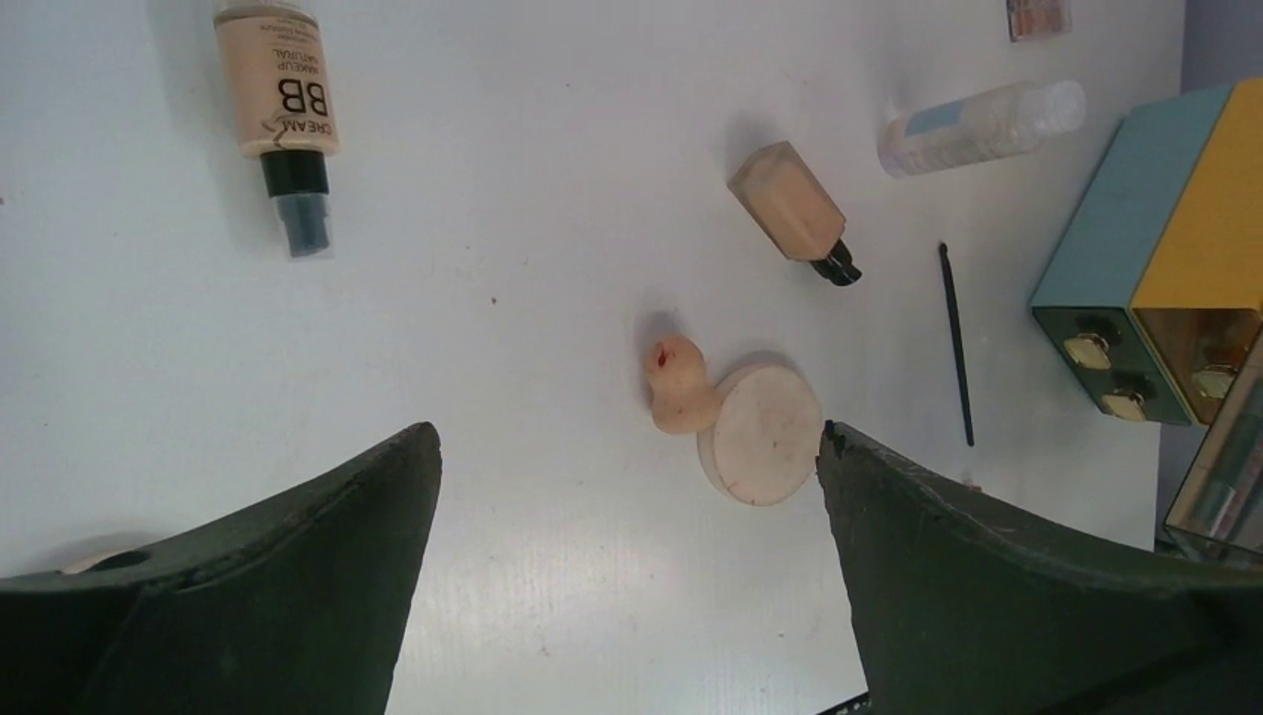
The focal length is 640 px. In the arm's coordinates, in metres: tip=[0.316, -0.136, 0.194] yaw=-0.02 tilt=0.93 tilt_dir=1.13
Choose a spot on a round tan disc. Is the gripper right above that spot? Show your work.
Round tan disc: pixel (760, 446)
Where the gripper would land: (451, 378)
Gap right in the picture ≈ 0.182 m
Gap up in the picture ≈ -0.048 m
Picture right, in the arm's axes = (cos(yaw), sin(yaw)) = (cos(-0.02), sin(-0.02)) = (1.000, -0.020)
Picture up, in the arm's axes = (-sin(yaw), cos(yaw)) = (0.020, 1.000)
Move = gap right × picture right + gap up × picture up = 0.182 × (1.000, -0.020) + (-0.048) × (0.020, 1.000) = (0.181, -0.052) m
Target = tip + move = (0.316, -0.136) + (0.181, -0.052) = (0.497, -0.188) m
Length of the move = √(0.181² + (-0.052)²) = 0.188 m
Lined up (within 0.02 m)? 0.188 ≥ 0.02, so no
